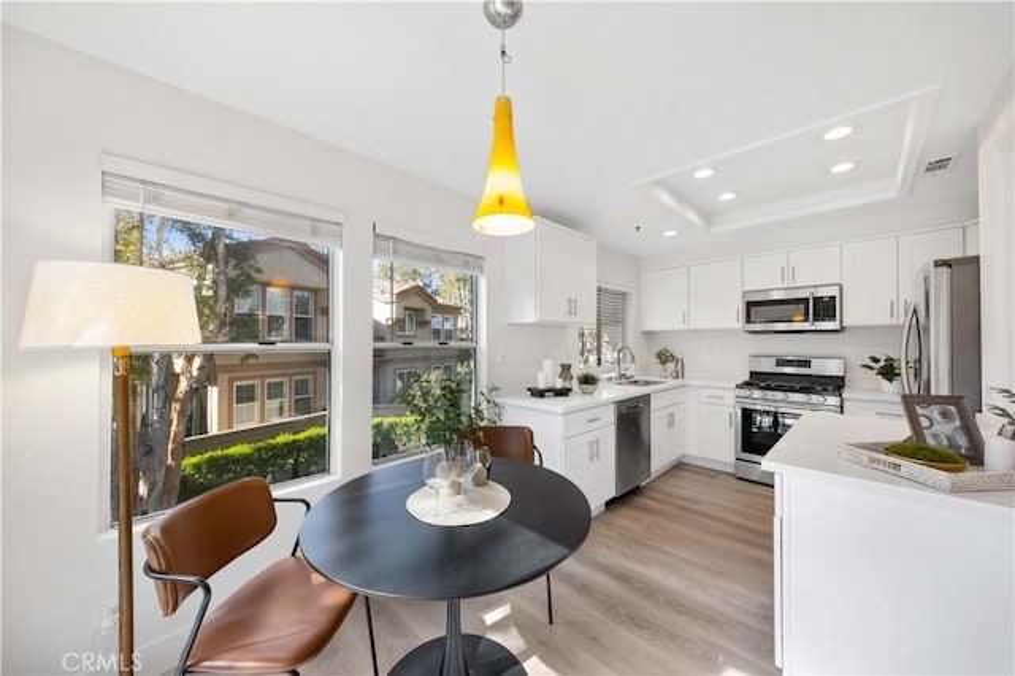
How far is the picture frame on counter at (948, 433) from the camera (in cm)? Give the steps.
Opposite edges: (909, 431), (980, 431)
Real span ≈ 23.8 cm
Span in pixels = 980 − 909 = 71 px
Focal length ≈ 370 px
Depth = focal length × real span / span in pixels = 370 × 23.8 / 71 = 124.0 cm
